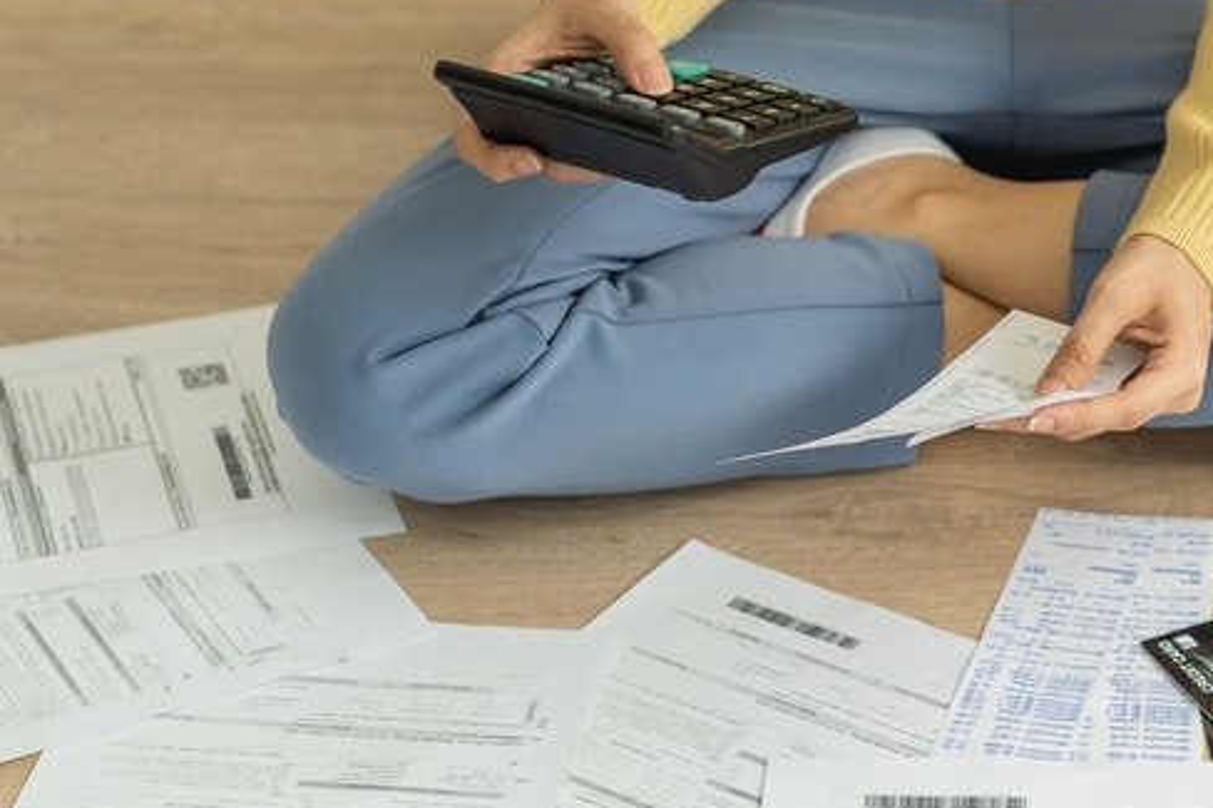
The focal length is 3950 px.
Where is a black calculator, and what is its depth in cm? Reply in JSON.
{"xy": [649, 125], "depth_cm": 153.7}
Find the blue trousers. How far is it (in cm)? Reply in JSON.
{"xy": [816, 336], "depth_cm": 165.8}
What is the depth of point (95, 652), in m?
1.591
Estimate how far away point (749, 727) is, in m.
1.553
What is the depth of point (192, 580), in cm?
164.0
